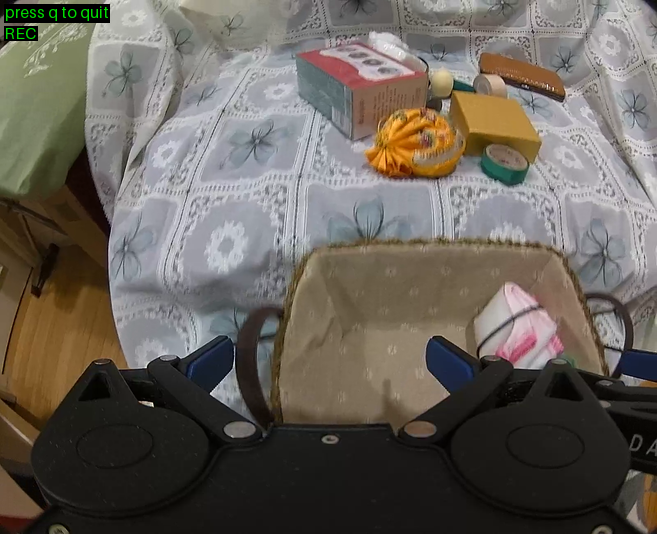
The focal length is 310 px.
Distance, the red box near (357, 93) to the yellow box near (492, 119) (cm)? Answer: 14.4cm.
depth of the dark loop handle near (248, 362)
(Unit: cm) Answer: 15.5cm.
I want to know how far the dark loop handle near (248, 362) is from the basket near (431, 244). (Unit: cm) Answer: 16.3cm.
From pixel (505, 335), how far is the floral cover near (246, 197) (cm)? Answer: 25.4cm.
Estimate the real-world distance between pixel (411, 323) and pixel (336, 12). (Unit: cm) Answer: 49.3cm.
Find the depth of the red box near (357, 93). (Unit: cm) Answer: 25.2cm.
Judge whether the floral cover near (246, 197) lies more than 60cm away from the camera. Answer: No.
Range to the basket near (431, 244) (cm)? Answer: 23.4cm.
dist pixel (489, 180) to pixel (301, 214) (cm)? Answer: 17.4cm.
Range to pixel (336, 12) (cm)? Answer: 38.2cm.
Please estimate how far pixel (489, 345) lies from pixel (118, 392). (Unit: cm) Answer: 24.4cm.
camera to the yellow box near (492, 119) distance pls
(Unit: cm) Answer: 25.9cm.
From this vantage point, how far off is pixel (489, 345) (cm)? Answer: 21.9cm.
